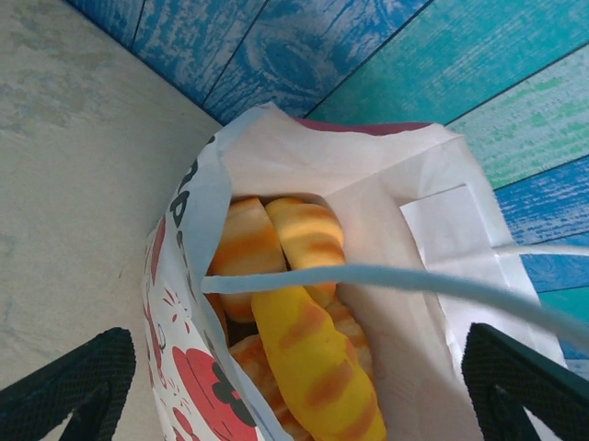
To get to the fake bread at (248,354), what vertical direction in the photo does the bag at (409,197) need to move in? down
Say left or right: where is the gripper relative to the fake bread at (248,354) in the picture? right
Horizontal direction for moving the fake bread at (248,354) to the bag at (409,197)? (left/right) right
